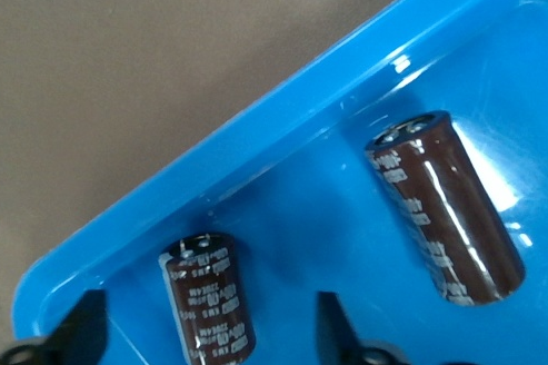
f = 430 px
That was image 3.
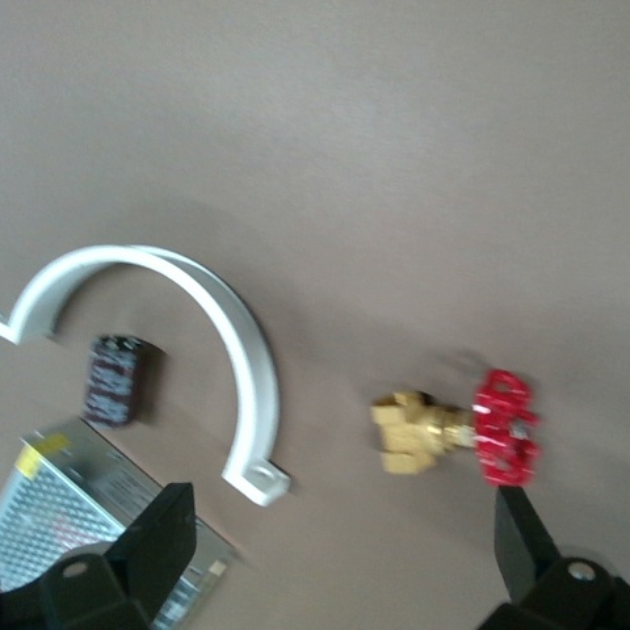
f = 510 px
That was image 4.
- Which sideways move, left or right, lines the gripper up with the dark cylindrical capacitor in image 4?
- Left.
